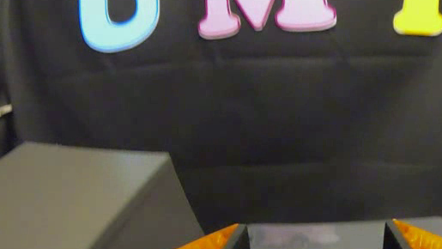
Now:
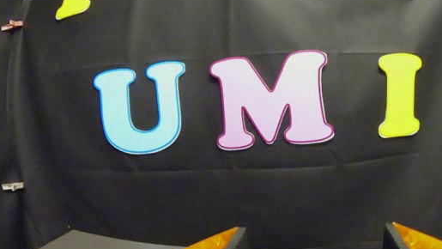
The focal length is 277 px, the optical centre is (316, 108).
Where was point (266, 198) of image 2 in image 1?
[252, 98]
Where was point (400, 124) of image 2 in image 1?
[420, 18]
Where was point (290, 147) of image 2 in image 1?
[284, 35]
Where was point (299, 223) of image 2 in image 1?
[289, 130]
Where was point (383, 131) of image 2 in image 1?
[398, 24]
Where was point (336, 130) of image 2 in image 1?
[340, 15]
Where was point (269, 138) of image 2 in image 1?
[258, 23]
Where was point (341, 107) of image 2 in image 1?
out of view
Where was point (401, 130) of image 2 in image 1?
[421, 27]
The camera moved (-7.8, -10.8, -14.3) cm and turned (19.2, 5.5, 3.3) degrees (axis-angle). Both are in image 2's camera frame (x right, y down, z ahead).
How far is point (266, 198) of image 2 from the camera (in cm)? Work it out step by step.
In image 1: (252, 98)
Lens distortion: too large to triangulate
Depth by eye ~ 82.8 cm
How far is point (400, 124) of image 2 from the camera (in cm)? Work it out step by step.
In image 1: (420, 18)
Lens distortion: too large to triangulate
Depth by eye ~ 91.3 cm
